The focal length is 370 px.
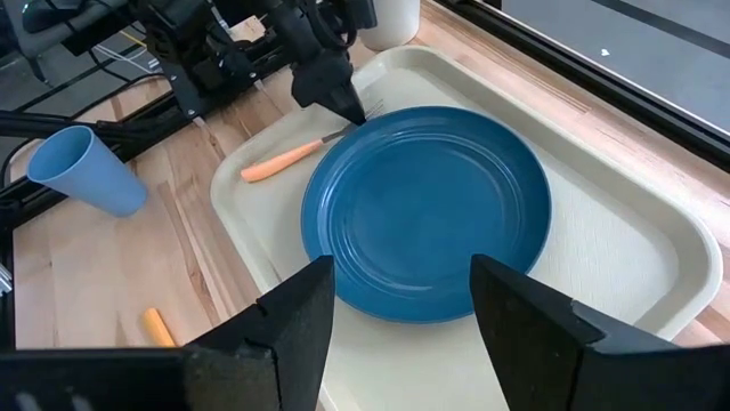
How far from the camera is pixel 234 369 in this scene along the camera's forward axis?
4.4cm

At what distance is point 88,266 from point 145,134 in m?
0.202

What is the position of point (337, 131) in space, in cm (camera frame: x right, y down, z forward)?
(-4.6, -9.8, 48.8)

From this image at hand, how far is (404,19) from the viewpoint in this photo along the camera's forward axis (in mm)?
518

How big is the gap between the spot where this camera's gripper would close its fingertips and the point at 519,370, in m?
0.041

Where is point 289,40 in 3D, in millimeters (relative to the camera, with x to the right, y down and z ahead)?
(-80, -162, 358)

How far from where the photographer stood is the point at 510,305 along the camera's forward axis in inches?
3.17

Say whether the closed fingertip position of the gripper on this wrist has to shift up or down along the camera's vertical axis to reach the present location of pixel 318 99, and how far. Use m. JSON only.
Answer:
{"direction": "up", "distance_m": 0.133}

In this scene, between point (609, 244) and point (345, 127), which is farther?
point (345, 127)

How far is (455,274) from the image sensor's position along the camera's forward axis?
35.0 cm

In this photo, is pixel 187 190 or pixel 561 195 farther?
pixel 187 190

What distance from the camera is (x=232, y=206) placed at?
45.7 cm

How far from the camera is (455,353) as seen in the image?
1.060 ft

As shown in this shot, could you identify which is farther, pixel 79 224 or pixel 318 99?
pixel 79 224

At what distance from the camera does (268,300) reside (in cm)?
7.3

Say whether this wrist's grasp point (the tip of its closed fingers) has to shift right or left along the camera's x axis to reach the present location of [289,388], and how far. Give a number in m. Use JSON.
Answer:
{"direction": "left", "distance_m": 0.025}

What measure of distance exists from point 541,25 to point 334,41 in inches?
68.20

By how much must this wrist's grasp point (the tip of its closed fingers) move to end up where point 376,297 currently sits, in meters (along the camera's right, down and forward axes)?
(-0.005, 0.068, 0.241)

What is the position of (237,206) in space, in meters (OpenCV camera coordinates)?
(-0.167, -0.001, 0.459)

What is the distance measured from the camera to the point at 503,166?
386 millimetres

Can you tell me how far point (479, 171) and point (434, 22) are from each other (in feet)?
0.972

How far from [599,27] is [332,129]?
1.711 meters

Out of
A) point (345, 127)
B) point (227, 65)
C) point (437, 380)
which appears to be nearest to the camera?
point (437, 380)

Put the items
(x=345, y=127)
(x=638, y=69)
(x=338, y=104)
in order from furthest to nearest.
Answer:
(x=638, y=69) > (x=345, y=127) > (x=338, y=104)

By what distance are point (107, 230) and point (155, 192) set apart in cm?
7.7

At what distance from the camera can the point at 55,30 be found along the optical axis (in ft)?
2.263

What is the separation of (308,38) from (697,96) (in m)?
1.630
